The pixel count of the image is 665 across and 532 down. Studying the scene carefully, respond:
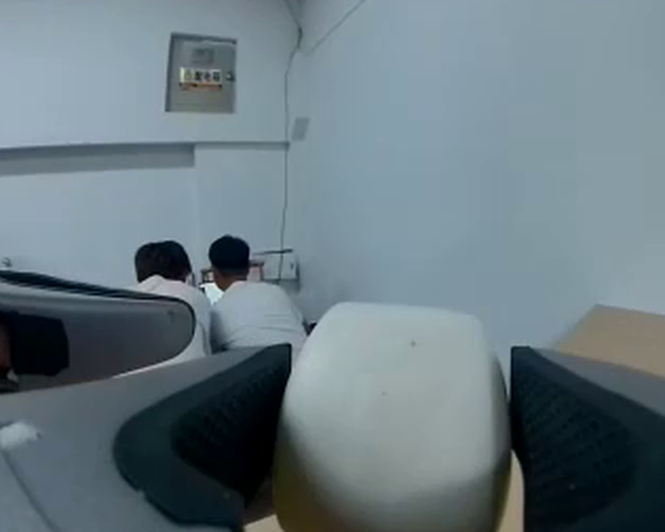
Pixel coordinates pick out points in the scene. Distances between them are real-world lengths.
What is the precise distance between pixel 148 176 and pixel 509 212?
1989 millimetres

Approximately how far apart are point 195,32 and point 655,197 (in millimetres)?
2412

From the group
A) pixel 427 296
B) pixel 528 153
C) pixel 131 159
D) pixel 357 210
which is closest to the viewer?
pixel 528 153

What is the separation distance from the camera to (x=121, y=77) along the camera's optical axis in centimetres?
158.2

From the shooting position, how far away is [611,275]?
0.605 meters

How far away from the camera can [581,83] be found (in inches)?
21.17

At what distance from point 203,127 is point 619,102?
6.798 feet

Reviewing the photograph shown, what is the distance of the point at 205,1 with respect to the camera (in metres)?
1.633

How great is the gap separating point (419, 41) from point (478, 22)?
292 millimetres

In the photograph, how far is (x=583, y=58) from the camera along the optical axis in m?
0.510

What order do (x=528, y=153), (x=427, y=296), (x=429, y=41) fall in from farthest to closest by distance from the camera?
(x=427, y=296), (x=429, y=41), (x=528, y=153)

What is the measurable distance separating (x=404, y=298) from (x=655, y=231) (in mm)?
1003

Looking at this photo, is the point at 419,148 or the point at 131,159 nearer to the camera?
the point at 419,148

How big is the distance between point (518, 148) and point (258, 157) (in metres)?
1.710

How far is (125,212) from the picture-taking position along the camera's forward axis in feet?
6.094

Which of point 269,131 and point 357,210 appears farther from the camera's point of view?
point 269,131

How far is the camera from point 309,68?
1.857m

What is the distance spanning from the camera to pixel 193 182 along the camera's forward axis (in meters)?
1.970

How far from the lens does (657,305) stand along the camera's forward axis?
512 mm

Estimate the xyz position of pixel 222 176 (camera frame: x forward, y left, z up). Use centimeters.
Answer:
(201.0, 71.8, 55.0)

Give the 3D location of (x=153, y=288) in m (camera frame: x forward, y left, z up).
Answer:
(1.064, 0.600, -0.089)

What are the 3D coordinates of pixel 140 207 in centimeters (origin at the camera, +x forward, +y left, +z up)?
(188.7, 119.1, 30.9)

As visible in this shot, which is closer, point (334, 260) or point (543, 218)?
point (543, 218)
